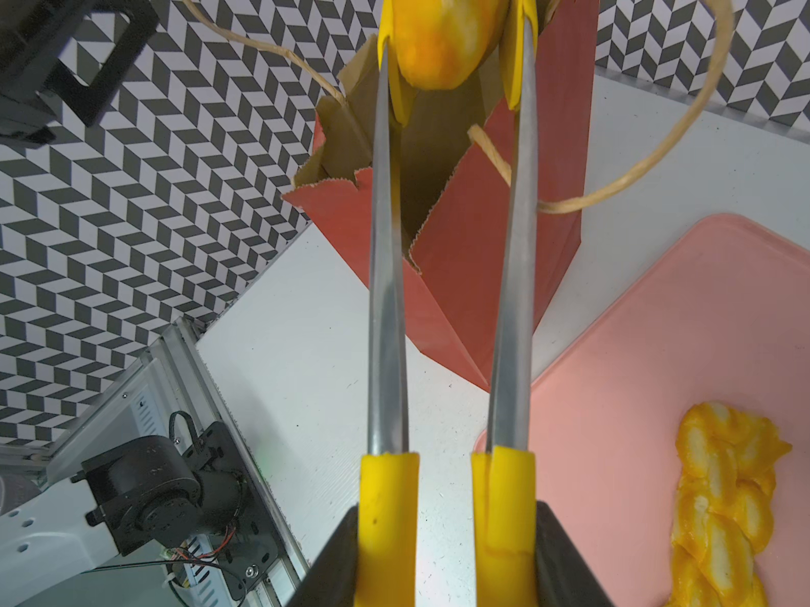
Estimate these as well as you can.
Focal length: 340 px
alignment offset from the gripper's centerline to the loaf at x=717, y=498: 23.8 centimetres to the right / 16.1 centimetres down
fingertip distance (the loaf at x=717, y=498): 31.6 centimetres
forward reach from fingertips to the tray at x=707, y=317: 24.9 centimetres
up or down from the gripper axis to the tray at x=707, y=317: down
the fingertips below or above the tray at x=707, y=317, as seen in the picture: below
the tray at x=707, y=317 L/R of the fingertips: right
